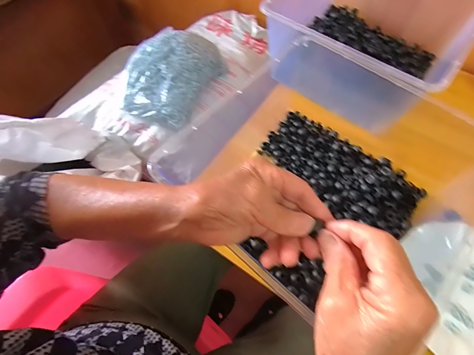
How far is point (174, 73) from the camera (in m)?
0.549
